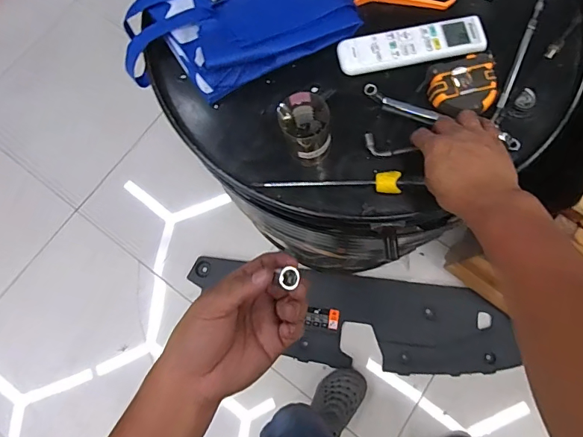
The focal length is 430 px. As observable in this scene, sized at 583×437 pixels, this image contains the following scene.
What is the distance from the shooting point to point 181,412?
1.173 feet

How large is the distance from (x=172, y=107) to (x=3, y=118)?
137.1 cm

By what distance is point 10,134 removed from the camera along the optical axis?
157.0 cm

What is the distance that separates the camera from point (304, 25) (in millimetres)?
495

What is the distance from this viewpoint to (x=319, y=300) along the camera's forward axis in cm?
132.0

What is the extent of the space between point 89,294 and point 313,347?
76.0 centimetres

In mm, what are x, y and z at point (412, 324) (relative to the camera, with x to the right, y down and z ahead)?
(363, 310, 1290)

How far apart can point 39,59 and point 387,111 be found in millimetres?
1606

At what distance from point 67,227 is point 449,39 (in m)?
1.39

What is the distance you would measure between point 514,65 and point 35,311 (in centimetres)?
155.0

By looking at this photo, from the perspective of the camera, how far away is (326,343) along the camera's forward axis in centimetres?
131.1

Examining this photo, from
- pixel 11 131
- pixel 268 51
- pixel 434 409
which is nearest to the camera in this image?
pixel 268 51

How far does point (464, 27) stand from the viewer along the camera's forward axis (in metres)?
0.50

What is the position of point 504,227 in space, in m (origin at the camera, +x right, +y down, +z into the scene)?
(0.171, 0.006, 0.337)

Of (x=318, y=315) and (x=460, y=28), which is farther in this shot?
(x=318, y=315)

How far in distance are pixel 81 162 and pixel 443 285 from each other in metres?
1.36

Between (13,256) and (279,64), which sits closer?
(279,64)

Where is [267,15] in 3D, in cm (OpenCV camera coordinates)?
(-2.9, -25.2, 50.6)

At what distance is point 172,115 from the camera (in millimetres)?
532

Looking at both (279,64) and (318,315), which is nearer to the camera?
(279,64)

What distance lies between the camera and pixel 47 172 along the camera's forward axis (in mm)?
1601

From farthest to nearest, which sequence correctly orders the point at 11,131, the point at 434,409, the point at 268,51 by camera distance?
the point at 11,131 → the point at 434,409 → the point at 268,51

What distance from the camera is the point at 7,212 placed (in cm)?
161.4
